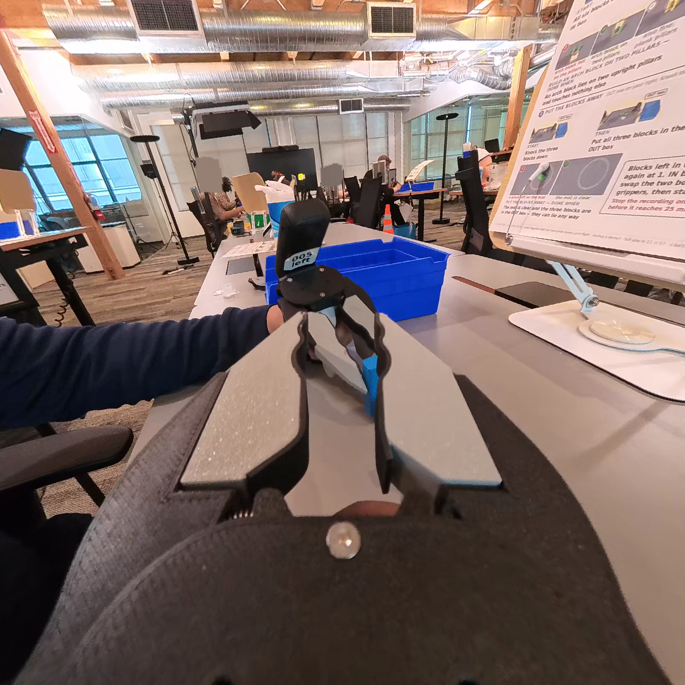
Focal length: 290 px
Input: What depth would a depth sensor at the camera report for pixel (657, 14)?
Output: ~0.26 m.
Input: I need to know which of pixel (6, 12) and pixel (143, 69) is farther from the camera.
Output: Pixel (143, 69).
Input: What distance separates pixel (57, 297) from the camera?
Output: ~3.65 m.
Input: what is distance between pixel (143, 69) and pixel (657, 14)
Output: ~6.61 m.
Input: Given pixel (253, 391) and pixel (389, 46), return the one farther from the camera.
Output: Pixel (389, 46).
